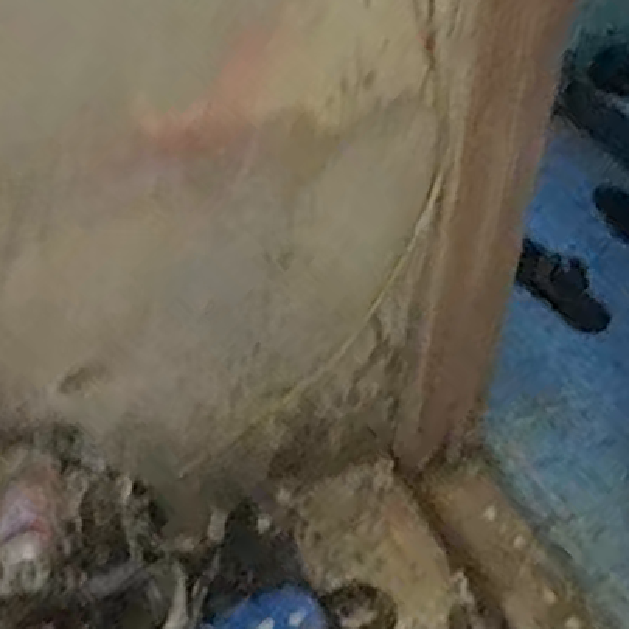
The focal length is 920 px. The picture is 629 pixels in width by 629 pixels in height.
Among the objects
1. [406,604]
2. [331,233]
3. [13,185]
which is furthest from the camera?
[406,604]

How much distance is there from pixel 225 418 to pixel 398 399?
0.262 meters

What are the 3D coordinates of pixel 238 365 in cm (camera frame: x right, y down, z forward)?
(-10.0, 6.7, 120.5)

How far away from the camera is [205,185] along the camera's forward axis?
3.302 feet

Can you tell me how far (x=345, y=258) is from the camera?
115.9 centimetres

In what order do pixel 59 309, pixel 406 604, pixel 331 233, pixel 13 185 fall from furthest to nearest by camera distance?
pixel 406 604 > pixel 331 233 > pixel 59 309 > pixel 13 185

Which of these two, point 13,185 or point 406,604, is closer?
point 13,185

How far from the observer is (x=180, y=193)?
3.269 ft

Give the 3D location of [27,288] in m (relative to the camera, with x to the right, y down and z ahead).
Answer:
(-0.308, -0.028, 0.978)

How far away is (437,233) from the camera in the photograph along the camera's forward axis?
1160 mm

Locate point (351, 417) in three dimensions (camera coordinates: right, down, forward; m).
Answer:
(0.054, 0.148, 1.332)

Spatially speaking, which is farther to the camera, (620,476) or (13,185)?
(620,476)

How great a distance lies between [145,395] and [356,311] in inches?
11.68

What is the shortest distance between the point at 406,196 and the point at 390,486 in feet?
1.587

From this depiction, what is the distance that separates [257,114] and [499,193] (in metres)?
0.347

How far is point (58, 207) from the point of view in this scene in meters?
0.927

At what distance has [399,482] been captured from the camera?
54.49 inches

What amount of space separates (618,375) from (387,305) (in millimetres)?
649

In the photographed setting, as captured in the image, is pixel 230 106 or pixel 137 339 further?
pixel 137 339

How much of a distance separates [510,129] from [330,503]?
23.97 inches

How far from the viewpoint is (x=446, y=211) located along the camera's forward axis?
114.5 cm

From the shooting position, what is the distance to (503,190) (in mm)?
1141

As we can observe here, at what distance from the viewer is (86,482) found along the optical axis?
3.601ft
